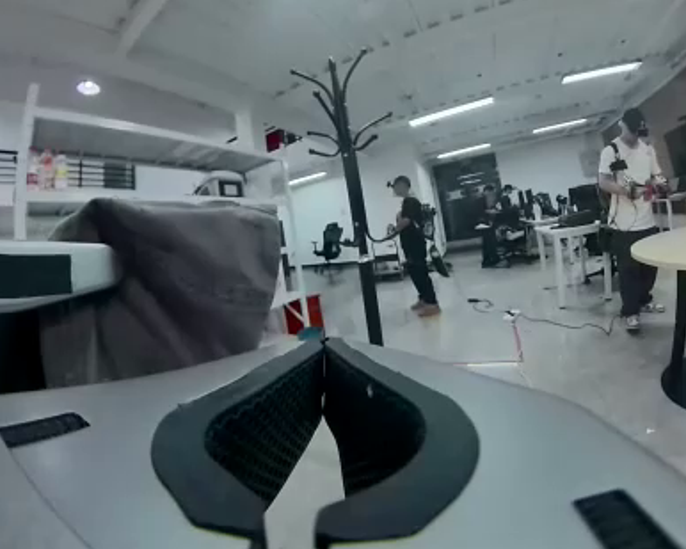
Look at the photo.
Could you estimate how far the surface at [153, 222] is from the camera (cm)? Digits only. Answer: 12.9
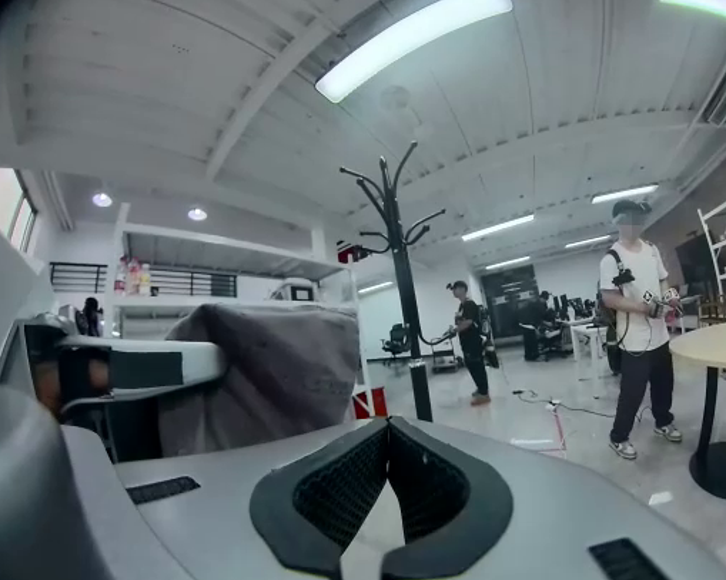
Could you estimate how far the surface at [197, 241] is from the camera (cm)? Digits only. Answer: 123.9
